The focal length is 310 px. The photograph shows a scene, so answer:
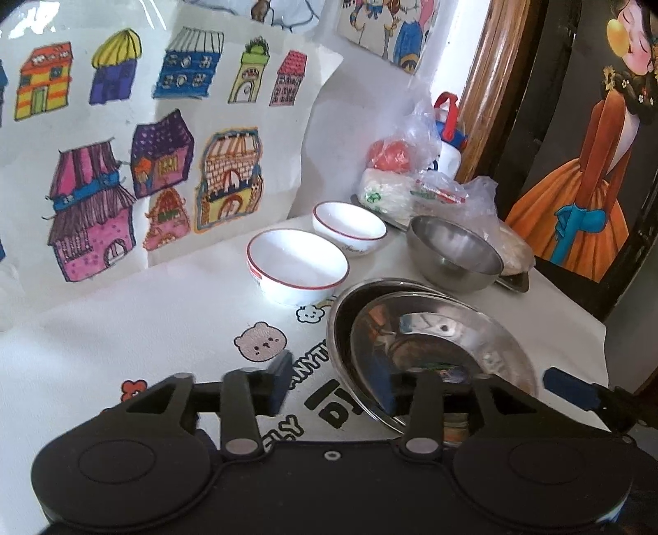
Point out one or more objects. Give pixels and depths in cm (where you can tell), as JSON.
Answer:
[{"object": "steel bowl", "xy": [455, 257]}, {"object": "top plate", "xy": [436, 338], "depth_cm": 25.2}, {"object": "table", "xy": [123, 321], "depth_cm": 19.4}, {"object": "bottom plate", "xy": [341, 317], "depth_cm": 22.2}]

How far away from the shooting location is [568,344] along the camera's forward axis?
324 mm

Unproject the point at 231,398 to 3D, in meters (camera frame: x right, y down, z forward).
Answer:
(-0.028, 0.032, 0.079)

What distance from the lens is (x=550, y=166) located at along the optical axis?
0.651 m

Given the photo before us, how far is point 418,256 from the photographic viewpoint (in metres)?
0.325

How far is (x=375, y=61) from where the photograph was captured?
338mm

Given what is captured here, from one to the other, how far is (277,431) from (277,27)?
0.326 m

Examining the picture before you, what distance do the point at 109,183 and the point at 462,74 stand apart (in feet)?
1.963

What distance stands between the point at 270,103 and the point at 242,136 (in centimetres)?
4.5

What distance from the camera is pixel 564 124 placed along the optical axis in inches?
22.51

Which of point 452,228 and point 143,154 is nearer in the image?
point 143,154

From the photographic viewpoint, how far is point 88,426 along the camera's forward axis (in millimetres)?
53

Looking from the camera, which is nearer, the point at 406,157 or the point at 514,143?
the point at 406,157

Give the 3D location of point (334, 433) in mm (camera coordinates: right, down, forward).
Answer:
(2, 94, 178)

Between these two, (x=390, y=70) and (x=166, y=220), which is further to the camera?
(x=390, y=70)

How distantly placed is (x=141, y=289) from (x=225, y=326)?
0.084m

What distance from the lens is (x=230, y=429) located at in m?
0.064

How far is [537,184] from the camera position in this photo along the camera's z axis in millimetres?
689
